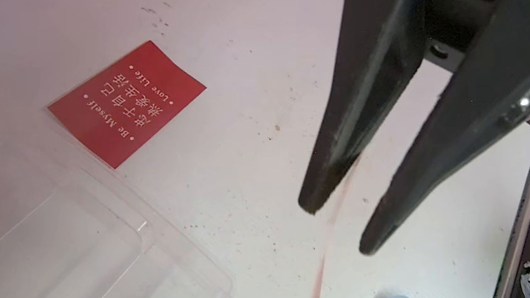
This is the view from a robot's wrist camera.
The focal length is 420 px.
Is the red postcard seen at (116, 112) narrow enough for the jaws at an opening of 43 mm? no
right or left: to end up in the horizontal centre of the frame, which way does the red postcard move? right
